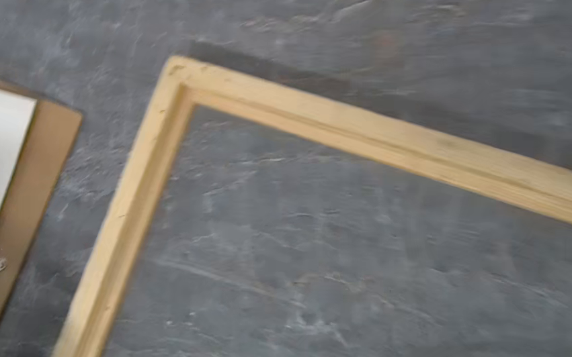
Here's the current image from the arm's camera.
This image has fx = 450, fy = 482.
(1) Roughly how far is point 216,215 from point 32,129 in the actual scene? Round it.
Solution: 6 in
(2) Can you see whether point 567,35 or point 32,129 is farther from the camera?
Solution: point 32,129
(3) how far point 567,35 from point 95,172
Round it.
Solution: 12 in
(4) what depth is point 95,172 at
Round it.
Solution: 12 in
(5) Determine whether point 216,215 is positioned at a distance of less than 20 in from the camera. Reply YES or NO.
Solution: YES
